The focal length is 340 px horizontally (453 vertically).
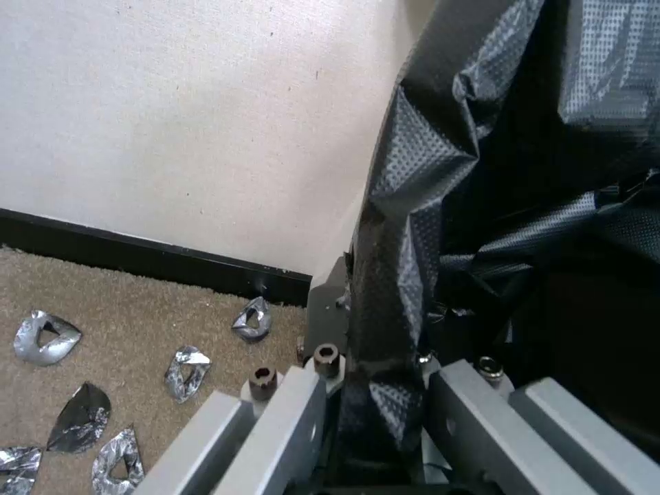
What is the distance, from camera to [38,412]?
0.38m

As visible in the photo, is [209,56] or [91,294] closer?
[209,56]

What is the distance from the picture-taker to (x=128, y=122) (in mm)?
380

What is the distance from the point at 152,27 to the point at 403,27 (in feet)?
0.81

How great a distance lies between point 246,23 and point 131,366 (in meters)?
0.35

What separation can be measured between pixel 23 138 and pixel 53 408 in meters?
0.24

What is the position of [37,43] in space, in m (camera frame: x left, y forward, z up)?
(0.290, 0.332, 0.154)

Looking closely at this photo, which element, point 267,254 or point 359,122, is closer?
point 359,122

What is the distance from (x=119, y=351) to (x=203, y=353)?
4.13 inches

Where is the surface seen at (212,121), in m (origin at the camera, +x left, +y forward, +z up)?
(0.134, 0.385, 0.112)

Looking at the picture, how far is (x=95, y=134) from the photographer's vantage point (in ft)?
1.27

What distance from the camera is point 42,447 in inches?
14.42

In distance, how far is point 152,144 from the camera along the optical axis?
15.64 inches

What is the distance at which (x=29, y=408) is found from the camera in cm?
38.1

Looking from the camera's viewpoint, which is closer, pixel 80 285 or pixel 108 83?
pixel 108 83

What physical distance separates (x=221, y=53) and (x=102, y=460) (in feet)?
1.18

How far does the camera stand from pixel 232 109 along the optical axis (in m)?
0.38

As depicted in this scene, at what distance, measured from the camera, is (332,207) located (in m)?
0.47

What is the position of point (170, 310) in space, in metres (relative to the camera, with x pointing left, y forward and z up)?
(0.235, 0.493, -0.065)

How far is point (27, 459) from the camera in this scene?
35.6cm

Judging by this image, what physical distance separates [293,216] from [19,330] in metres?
0.36
